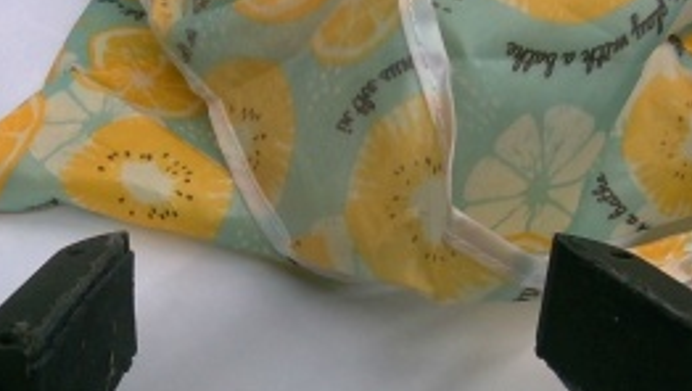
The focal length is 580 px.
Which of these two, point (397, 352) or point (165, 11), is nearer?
point (397, 352)

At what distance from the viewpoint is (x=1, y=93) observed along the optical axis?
0.643ft

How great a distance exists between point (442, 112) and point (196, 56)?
0.256ft

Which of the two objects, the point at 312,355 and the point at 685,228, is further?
the point at 685,228

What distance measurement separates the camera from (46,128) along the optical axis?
0.163m

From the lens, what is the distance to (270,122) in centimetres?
15.2

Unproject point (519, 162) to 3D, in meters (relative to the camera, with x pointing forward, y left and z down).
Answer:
(0.146, -0.042, -0.008)

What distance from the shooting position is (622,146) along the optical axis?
0.174m

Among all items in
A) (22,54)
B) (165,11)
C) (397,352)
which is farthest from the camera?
(22,54)

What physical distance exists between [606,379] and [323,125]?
0.273ft

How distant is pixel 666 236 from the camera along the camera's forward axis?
0.572ft

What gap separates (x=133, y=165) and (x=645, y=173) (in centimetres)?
14.7

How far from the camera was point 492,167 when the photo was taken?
0.144 metres

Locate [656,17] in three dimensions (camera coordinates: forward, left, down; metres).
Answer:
(0.141, -0.071, -0.041)

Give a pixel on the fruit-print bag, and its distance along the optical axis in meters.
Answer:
[466, 85], 0.135 meters

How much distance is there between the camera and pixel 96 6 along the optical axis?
21.9 centimetres

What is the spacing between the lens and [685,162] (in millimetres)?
173

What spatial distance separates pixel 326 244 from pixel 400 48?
0.049 m
